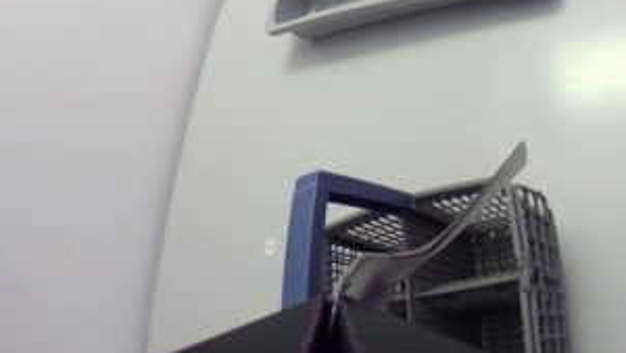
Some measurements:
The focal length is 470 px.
Seen from the camera, the point at (x=291, y=251) lies at a depth of 0.220 m.
The vector from the point at (x=512, y=224) to the point at (x=424, y=128) has a length of 0.216 m.
The distance from the camera to the point at (x=257, y=299) minus the distance to the point at (x=512, y=224) comes out to 0.300 m.
